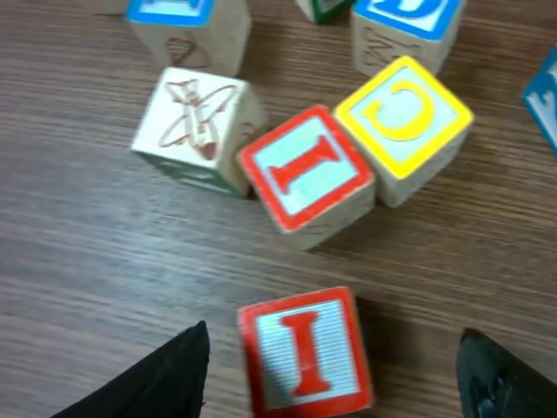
Cam view up-or-down from the tool axis for the plane drawing seen at (194, 120):
up
the plane drawing seen at (194, 120) left-right relation to gripper:
left
the plane drawing seen at (194, 120) along-axis offset from the jaw tips:
0.042m
